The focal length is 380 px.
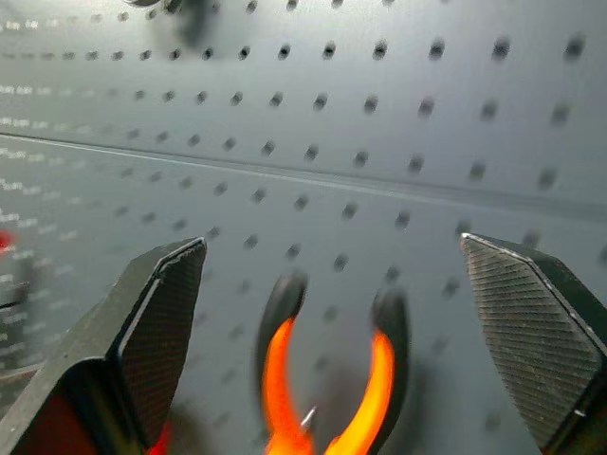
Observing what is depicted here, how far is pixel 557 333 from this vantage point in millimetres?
67

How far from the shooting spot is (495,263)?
0.087m

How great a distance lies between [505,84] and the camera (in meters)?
0.159

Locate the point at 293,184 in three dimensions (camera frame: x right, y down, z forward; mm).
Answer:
(-2, -23, 201)

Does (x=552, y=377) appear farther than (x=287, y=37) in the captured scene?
No

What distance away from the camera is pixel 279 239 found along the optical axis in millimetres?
203

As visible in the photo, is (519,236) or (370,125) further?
(370,125)

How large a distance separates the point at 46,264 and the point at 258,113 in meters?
0.217

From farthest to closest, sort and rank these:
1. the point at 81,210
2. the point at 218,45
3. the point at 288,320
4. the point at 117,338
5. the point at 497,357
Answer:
the point at 81,210 > the point at 218,45 > the point at 288,320 > the point at 497,357 > the point at 117,338

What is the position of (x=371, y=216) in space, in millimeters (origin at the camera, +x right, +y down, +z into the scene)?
(35, -5, 181)

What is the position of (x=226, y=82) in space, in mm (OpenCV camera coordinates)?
(-43, -86, 222)

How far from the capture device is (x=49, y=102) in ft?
0.983

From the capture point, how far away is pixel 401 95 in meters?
0.176

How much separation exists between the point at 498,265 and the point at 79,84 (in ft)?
1.029

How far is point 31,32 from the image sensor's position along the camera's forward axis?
1.016 ft

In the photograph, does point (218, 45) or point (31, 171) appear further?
point (31, 171)

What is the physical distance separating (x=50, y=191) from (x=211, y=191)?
0.163 m

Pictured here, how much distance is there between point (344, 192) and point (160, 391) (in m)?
0.136

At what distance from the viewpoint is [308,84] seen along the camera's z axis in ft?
0.649

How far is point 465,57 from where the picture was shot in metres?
0.165

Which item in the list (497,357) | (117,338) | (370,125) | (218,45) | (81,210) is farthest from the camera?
(81,210)
